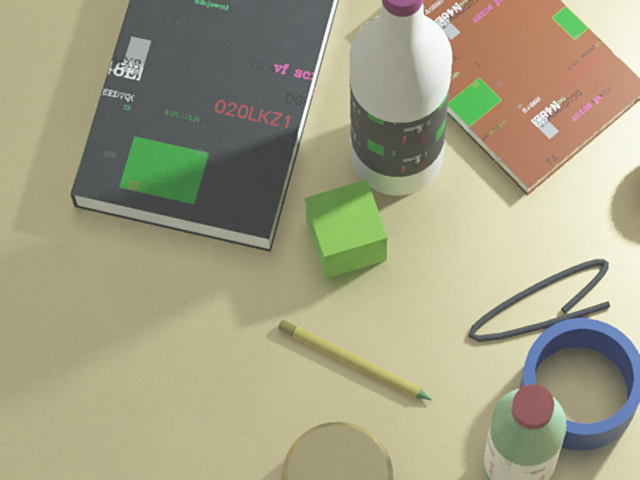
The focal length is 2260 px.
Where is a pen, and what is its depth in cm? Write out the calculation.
Location: (352, 360)
Endpoints: (279, 324), (430, 399)
Size in pixels = √((430 − 279)² + (399 − 324)²) = 169 px
Physical size ≈ 13.4 cm
Depth = focal length × physical size / size in pixels = 2260 × 13.4 / 169 = 179.2 cm
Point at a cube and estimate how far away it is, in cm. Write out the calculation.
Location: (346, 228)
Endpoints: (333, 189), (359, 267)
Size in pixels = √((359 − 333)² + (267 − 189)²) = 82 px
Physical size ≈ 6.9 cm
Depth = focal length × physical size / size in pixels = 2260 × 6.9 / 82 = 190.2 cm
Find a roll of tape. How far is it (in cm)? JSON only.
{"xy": [607, 346], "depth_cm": 177.0}
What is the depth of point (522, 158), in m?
1.832
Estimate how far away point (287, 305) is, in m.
1.811
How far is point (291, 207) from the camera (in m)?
1.840
